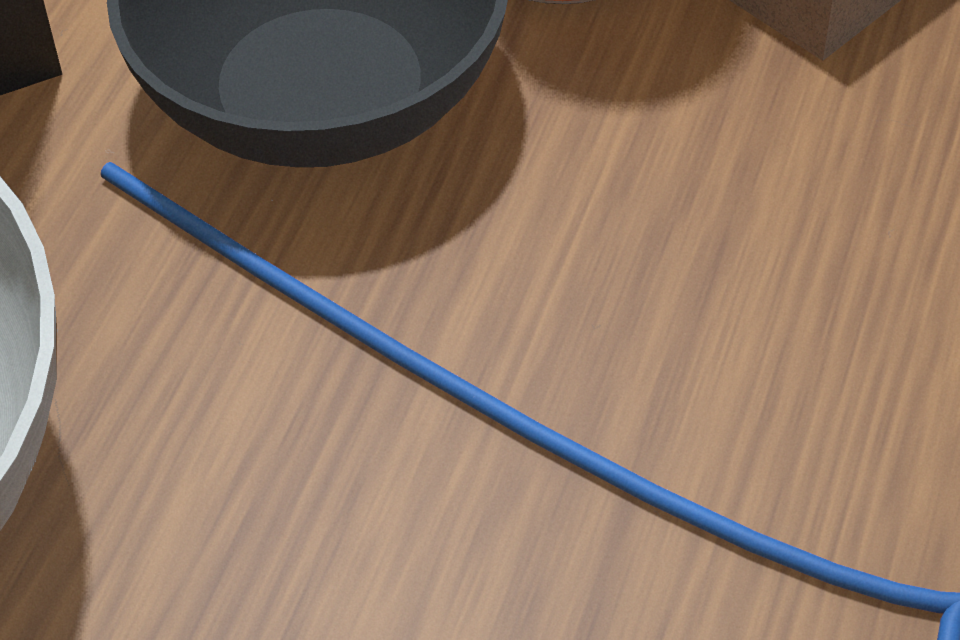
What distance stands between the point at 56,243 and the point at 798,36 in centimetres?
21.0

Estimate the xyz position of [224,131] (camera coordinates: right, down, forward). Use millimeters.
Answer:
(-63, -47, 499)

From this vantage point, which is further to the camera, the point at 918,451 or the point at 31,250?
the point at 918,451

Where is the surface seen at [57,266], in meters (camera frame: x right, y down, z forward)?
(-0.109, -0.014, 0.518)

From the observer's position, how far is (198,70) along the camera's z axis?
1.802 ft

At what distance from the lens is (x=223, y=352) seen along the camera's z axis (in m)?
0.50

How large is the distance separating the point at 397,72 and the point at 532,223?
0.208 feet

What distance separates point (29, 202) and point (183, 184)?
1.60 inches

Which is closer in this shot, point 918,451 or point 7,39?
point 918,451

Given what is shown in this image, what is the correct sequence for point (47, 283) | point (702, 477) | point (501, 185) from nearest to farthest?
1. point (47, 283)
2. point (702, 477)
3. point (501, 185)

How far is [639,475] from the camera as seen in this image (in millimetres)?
475

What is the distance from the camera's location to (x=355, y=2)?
56.8cm

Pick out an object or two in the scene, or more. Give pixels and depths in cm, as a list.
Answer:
- bowl [306,70]: 55.4 cm

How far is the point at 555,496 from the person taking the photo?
1.549ft

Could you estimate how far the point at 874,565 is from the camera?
1.506 feet

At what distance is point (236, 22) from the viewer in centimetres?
56.2

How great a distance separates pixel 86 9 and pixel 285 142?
0.369ft

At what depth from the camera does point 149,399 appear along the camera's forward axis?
1.613ft
